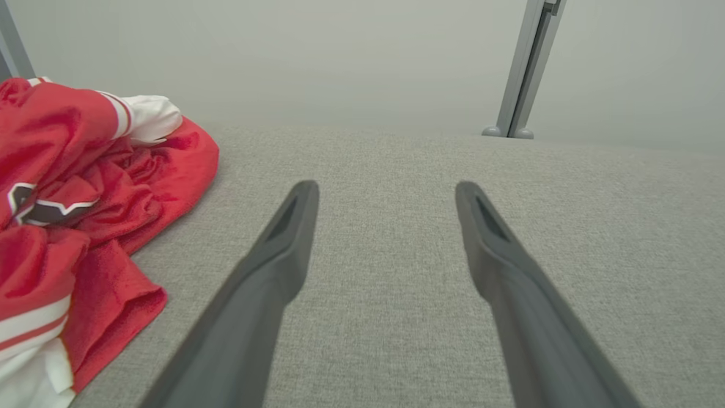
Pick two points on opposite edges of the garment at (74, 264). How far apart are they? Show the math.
Actual size ≈ 18.3 cm
Edges: (74, 89), (74, 392)
Size in the image = 392 − 89 = 303 px
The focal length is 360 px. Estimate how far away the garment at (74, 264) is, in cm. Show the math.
Distance from the camera = focal length × actual size ÷ size in the image = 360 × 18.3 ÷ 303 = 21.7 cm
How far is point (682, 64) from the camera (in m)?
0.68
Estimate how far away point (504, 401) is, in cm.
19.2
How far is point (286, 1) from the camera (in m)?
0.65
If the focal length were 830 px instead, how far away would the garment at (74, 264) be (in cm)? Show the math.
Distance from the camera = focal length × actual size ÷ size in the image = 830 × 18.3 ÷ 303 = 50.1 cm
